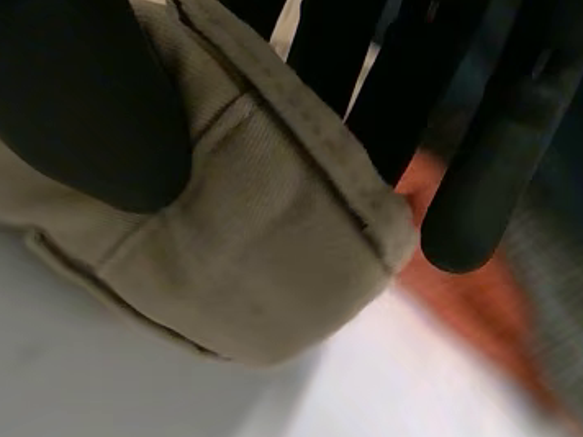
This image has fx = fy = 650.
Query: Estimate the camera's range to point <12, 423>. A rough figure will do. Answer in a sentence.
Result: Point <12, 423> lies at roughly 6 in from the camera.
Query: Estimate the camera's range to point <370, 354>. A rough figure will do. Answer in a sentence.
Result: Point <370, 354> lies at roughly 9 in from the camera.
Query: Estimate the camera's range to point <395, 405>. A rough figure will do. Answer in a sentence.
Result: Point <395, 405> lies at roughly 9 in from the camera.
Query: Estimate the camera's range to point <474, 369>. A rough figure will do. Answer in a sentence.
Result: Point <474, 369> lies at roughly 10 in from the camera.
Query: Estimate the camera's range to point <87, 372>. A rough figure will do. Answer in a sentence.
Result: Point <87, 372> lies at roughly 6 in from the camera.
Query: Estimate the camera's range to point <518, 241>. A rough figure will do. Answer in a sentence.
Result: Point <518, 241> lies at roughly 9 in from the camera.
